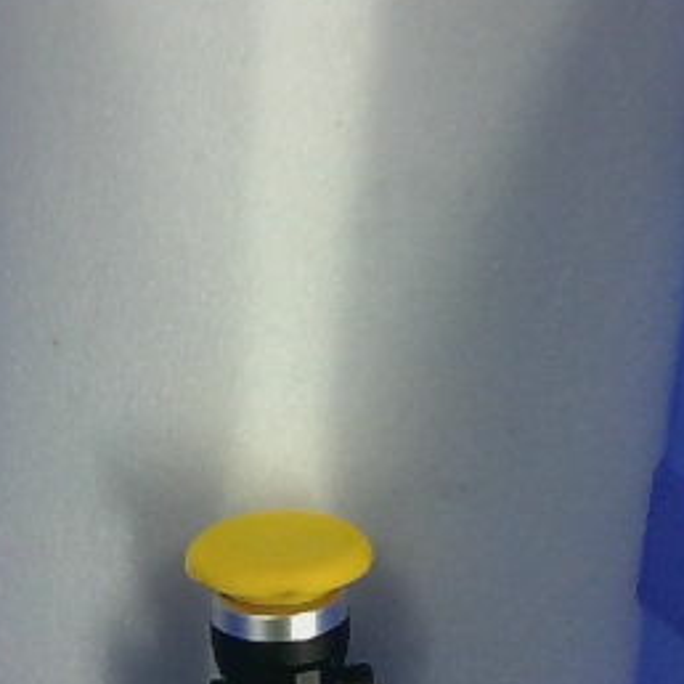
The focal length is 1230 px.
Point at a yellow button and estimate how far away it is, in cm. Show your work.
Position in the image: (290, 560)
Edge pixels: (186, 560), (372, 560)
Apparent span = 372 - 186 = 186 px
Actual span ≈ 3.8 cm
Depth = focal length × actual span / apparent span = 1230 × 3.8 / 186 = 25.1 cm
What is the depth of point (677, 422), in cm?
28.5
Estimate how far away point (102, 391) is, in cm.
26.7
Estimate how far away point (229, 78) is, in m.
0.259
